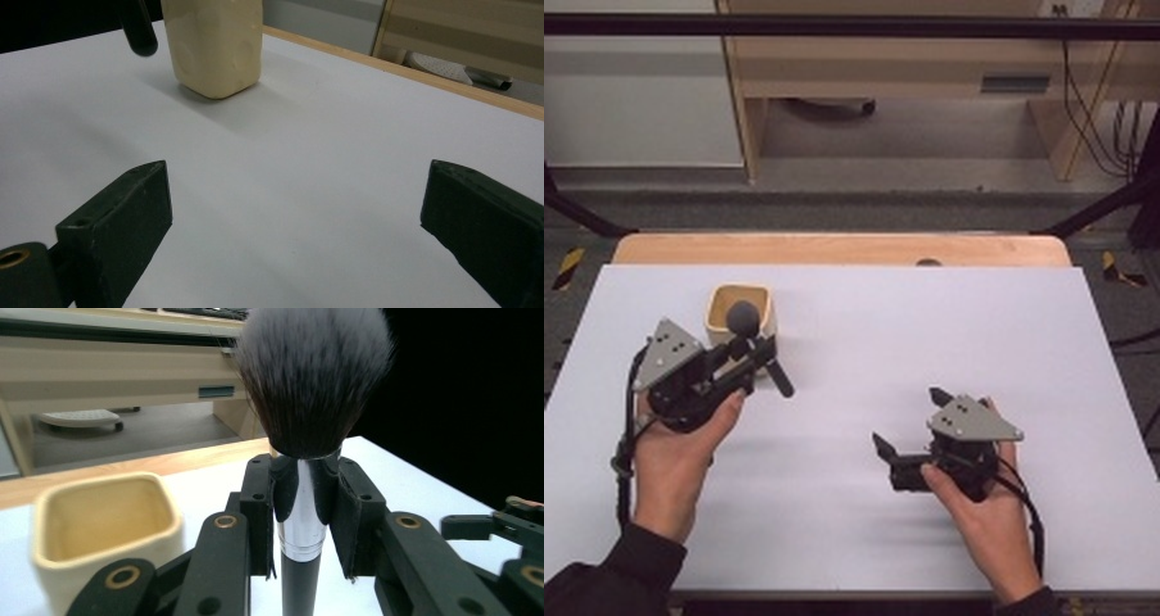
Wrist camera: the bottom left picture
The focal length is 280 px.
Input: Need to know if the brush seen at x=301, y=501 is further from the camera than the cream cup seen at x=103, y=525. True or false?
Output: false
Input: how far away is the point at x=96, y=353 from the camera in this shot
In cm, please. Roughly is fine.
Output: ~115 cm
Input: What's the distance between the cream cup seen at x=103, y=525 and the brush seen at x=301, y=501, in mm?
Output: ~207 mm
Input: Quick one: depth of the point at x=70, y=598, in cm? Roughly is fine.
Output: ~16 cm
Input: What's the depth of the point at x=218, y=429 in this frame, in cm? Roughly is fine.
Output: ~199 cm
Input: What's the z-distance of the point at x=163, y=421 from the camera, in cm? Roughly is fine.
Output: ~196 cm
